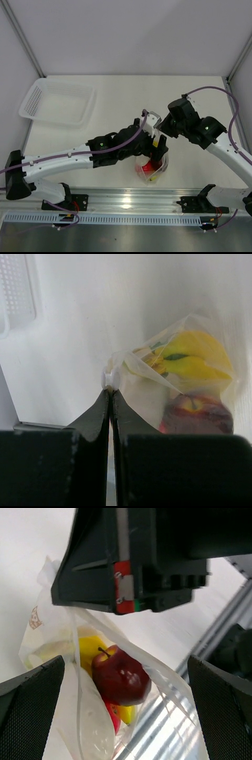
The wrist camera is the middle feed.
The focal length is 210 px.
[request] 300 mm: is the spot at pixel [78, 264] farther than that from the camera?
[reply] yes
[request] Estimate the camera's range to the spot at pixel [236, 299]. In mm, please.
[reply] 281 mm
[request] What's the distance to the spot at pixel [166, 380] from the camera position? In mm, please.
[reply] 332 mm
